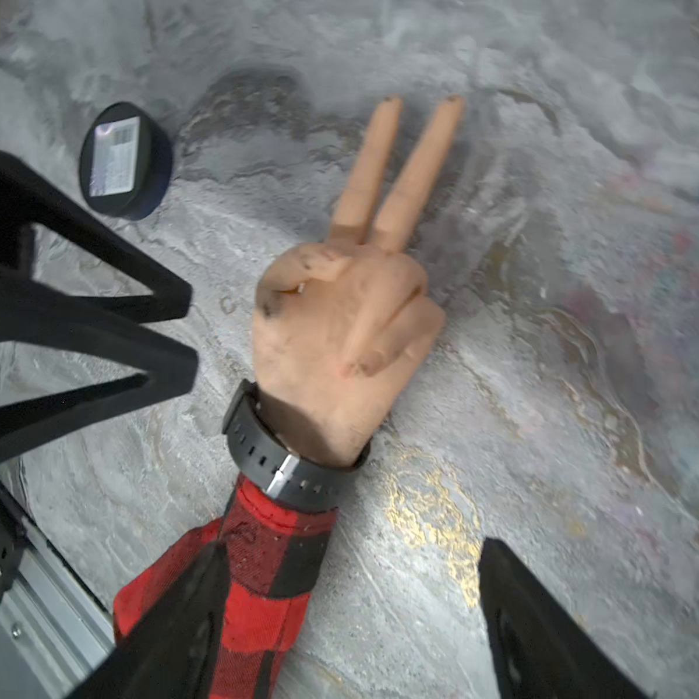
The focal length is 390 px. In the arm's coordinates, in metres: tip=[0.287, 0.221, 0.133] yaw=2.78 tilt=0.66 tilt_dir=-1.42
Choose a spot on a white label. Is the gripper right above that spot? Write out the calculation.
White label: at (119, 134)
Going straight down, the gripper lands at: (442, 467)
Gap right in the image ≈ -0.232 m
Gap up in the image ≈ 0.215 m
Image right, in the arm's axes = (cos(yaw), sin(yaw)) = (cos(2.78), sin(2.78)) = (-0.935, 0.354)
Image up, in the arm's axes = (-sin(yaw), cos(yaw)) = (-0.354, -0.935)
Move = gap right × image right + gap up × image up = -0.232 × (-0.935, 0.354) + 0.215 × (-0.354, -0.935) = (0.141, -0.283) m
Target = tip + move = (0.287, 0.221) + (0.141, -0.283) = (0.428, -0.062) m
Distance to move = √(0.141² + (-0.283)²) = 0.316 m
Lined up (within 0.02 m)? 0.316 ≥ 0.02, so no
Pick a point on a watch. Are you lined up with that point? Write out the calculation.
Watch: at (301, 484)
Going straight down, the gripper lands at: (442, 467)
Gap right in the image ≈ -0.052 m
Gap up in the image ≈ 0.000 m
Image right, in the arm's axes = (cos(yaw), sin(yaw)) = (cos(2.78), sin(2.78)) = (-0.935, 0.354)
Image up, in the arm's axes = (-sin(yaw), cos(yaw)) = (-0.354, -0.935)
Move = gap right × image right + gap up × image up = -0.052 × (-0.935, 0.354) + 0.000 × (-0.354, -0.935) = (0.049, -0.018) m
Target = tip + move = (0.287, 0.221) + (0.049, -0.018) = (0.336, 0.203) m
Distance to move = √(0.049² + (-0.018)²) = 0.052 m
Lined up (within 0.02 m)? 0.052 ≥ 0.02, so no
